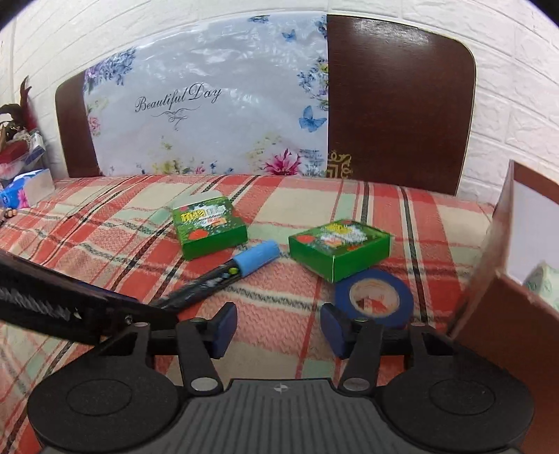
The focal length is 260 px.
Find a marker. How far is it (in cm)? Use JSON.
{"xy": [224, 276], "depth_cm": 17.9}
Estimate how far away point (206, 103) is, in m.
0.316
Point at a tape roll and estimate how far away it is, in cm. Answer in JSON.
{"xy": [374, 295], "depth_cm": 15.6}
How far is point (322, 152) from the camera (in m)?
0.325
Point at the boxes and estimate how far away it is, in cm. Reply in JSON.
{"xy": [210, 227], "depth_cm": 21.4}
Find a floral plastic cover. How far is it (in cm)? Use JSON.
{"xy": [210, 112], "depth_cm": 32.2}
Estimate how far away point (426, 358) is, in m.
0.061
